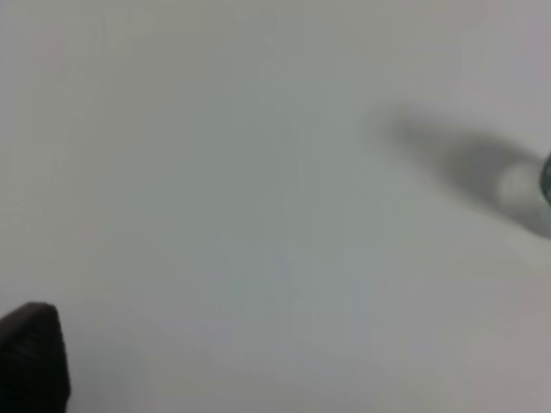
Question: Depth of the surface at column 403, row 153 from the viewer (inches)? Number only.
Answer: 17.3

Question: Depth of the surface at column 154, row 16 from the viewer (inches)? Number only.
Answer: 20.8

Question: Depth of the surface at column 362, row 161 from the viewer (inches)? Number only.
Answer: 17.2

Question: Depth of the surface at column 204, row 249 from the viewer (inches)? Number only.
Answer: 15.6

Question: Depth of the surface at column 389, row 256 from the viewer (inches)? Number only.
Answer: 15.5

